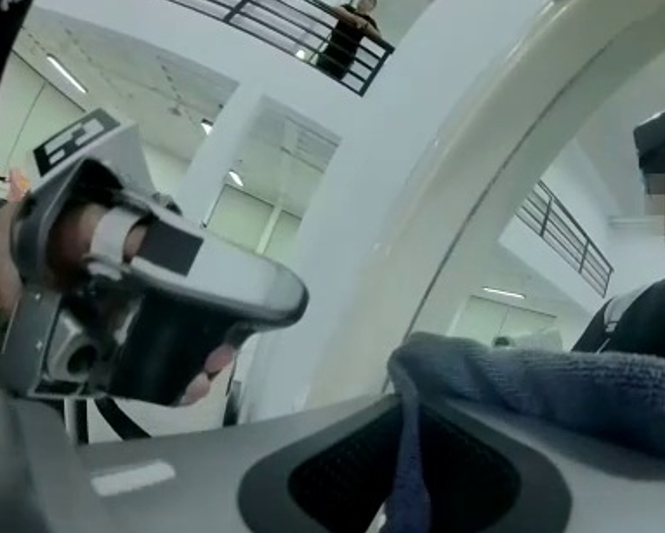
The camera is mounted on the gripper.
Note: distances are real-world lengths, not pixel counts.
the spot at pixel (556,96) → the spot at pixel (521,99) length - 2.5 centimeters
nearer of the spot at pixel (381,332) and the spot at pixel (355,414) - the spot at pixel (355,414)
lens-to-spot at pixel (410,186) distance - 16.2 centimeters
